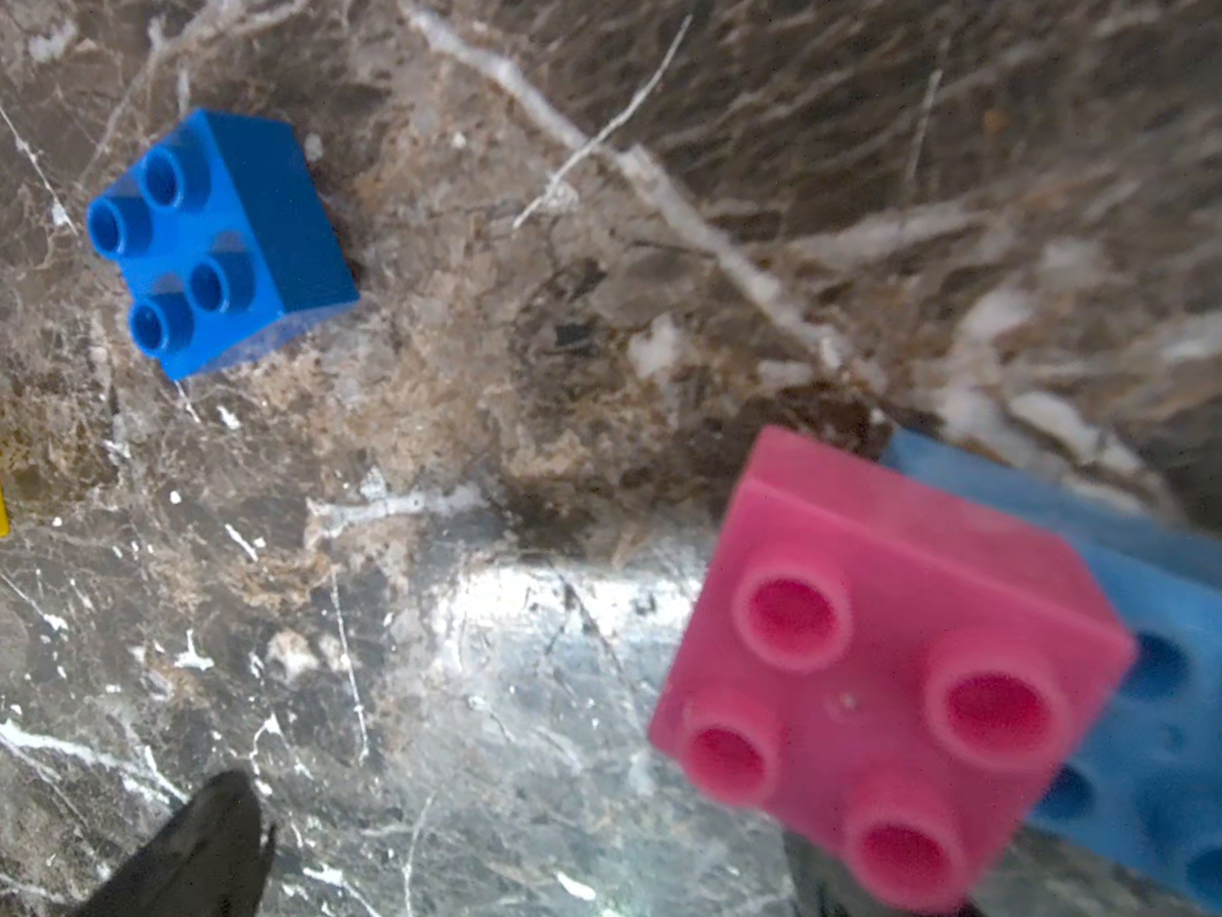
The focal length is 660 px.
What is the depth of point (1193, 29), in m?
0.068
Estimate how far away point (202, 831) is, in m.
0.081
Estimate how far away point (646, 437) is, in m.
0.104
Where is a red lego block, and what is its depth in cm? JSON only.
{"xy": [907, 654], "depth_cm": 5.7}
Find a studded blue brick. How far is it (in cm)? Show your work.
Pixel: (215, 233)
Endpoints: (125, 278), (316, 194)
Size in pixels = √((316 - 125)² + (278 - 194)²) = 209 px
Actual size ≈ 3.6 cm
Depth = focal length × actual size / size in pixels = 660 × 3.6 / 209 = 11.4 cm
